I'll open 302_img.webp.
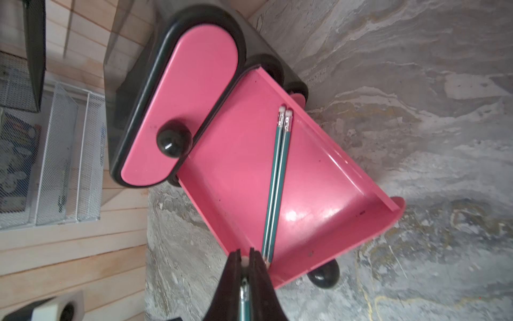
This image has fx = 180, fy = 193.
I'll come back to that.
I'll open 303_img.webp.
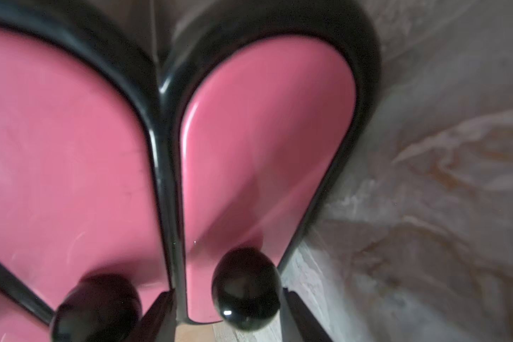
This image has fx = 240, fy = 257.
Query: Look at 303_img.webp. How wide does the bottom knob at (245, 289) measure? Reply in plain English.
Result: About 0.026 m, judging by the image.
